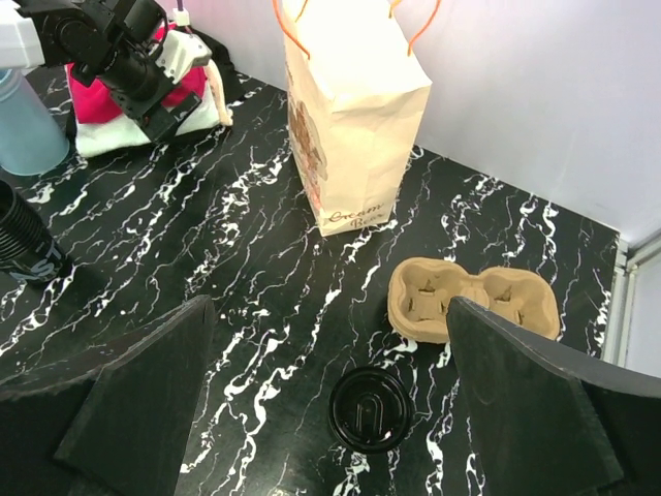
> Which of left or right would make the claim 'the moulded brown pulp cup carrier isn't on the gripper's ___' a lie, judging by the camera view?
Right
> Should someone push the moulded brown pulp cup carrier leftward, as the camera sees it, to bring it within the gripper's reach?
Yes
